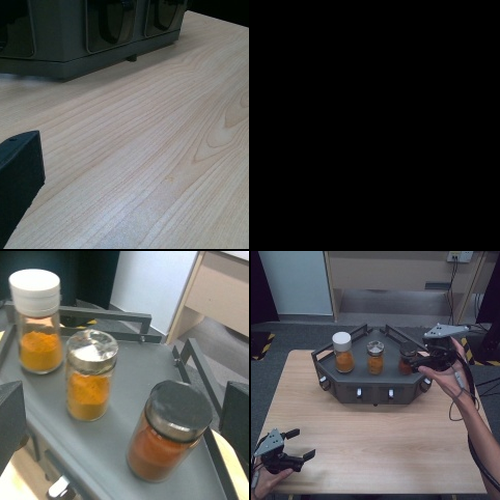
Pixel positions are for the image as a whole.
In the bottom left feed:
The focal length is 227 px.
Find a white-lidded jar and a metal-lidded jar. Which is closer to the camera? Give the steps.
White-lidded jar: at (35, 321), depth ≈ 28.8 cm
Metal-lidded jar: at (90, 375), depth ≈ 25.0 cm
Comparison: 25.0 < 28.8
Closer: metal-lidded jar
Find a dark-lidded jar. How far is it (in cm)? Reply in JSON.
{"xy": [168, 431], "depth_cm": 19.4}
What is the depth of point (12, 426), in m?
0.084
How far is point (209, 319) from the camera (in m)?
2.326
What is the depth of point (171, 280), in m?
1.768
